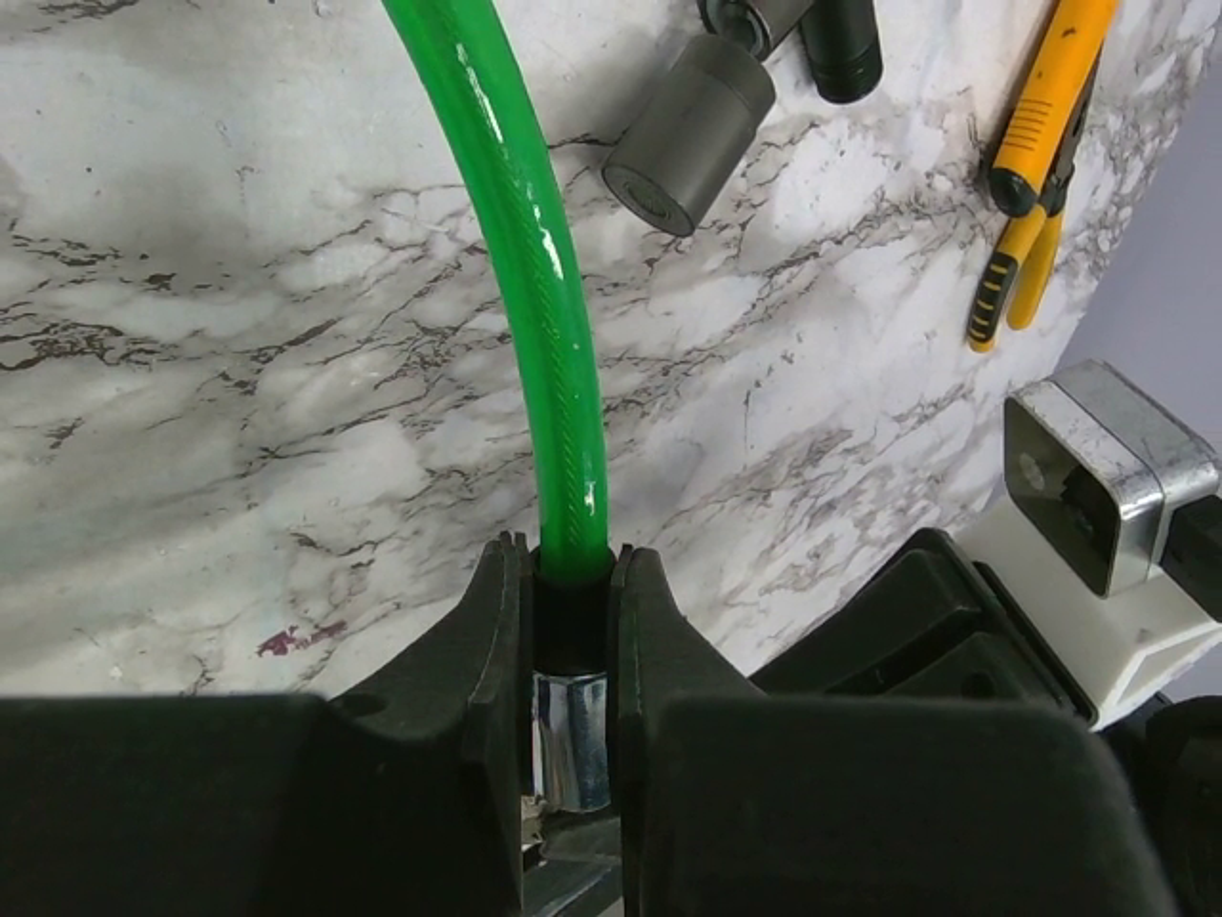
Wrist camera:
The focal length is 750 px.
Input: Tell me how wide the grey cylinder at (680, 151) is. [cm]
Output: ~2.6 cm
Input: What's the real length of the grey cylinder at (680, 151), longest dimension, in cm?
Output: ~4.5 cm
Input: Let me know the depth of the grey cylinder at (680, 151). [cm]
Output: ~17.3 cm
